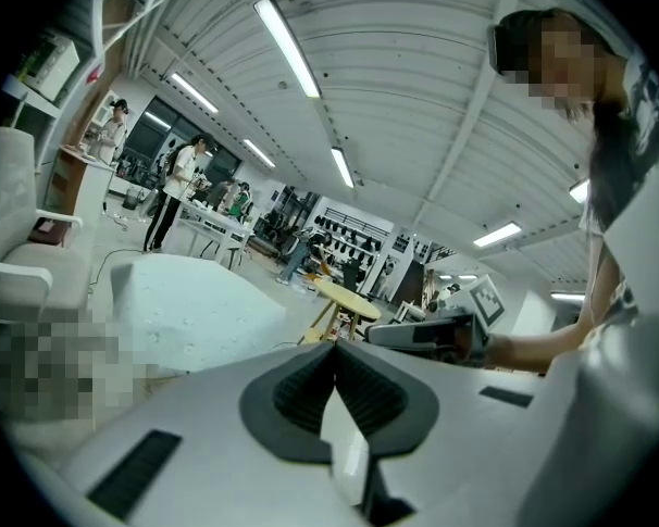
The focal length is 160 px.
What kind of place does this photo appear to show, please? It appears to be an indoor workshop or lab with several people and work tables.
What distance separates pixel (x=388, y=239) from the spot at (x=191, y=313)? 4.36m
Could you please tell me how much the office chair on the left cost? I'm sorry, but the chair's price can't be told from this photo.
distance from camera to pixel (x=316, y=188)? 4.49m
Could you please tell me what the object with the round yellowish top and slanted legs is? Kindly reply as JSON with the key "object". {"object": "stool"}
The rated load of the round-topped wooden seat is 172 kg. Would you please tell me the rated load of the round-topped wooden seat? Its rated load is 172 kg.
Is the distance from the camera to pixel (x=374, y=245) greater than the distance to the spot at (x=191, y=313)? Yep
